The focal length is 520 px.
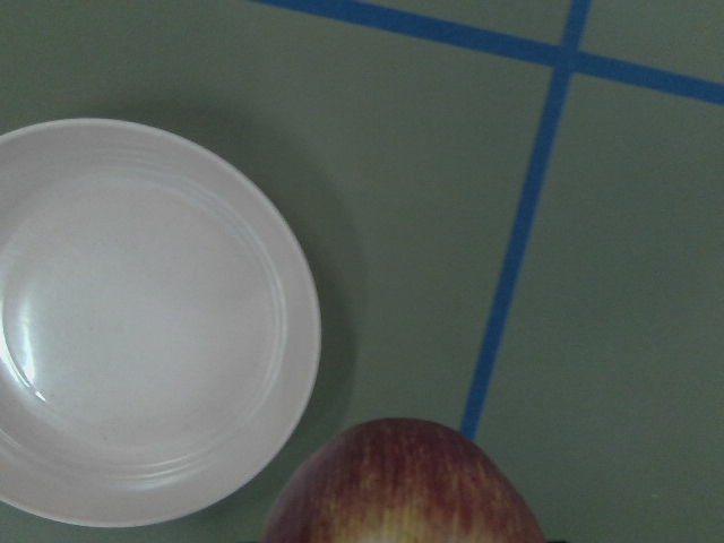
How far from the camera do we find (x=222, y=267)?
0.253 metres

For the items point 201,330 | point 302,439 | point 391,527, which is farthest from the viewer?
point 302,439

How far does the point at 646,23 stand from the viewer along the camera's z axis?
9.80 inches

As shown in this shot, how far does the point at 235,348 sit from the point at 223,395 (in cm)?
2.6

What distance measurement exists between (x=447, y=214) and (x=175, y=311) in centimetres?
14.2

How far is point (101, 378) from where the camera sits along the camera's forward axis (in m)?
0.261

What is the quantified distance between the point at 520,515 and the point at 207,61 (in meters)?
0.219

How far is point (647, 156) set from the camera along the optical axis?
26.3cm

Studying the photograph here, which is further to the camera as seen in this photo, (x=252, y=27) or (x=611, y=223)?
(x=611, y=223)

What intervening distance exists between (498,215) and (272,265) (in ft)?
0.376

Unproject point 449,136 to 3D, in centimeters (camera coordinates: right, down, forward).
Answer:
(4.2, -6.6, 25.3)

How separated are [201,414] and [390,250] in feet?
0.418

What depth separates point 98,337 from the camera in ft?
0.843

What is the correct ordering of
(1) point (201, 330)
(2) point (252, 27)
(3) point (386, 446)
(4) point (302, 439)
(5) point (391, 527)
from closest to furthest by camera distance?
(5) point (391, 527) < (3) point (386, 446) < (2) point (252, 27) < (1) point (201, 330) < (4) point (302, 439)

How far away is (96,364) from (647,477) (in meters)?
0.311

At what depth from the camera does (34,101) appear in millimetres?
236

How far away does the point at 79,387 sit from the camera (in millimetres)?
261

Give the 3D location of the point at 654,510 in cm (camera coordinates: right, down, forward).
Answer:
(17.5, 14.2, 31.2)

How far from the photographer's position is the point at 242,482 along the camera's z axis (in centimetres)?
26.4

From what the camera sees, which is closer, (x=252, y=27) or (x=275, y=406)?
(x=252, y=27)

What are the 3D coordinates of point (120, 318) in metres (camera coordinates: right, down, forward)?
(-0.118, 0.022, 0.256)

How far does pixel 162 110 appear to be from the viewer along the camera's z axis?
0.241 meters

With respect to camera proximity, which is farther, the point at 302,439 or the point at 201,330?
the point at 302,439
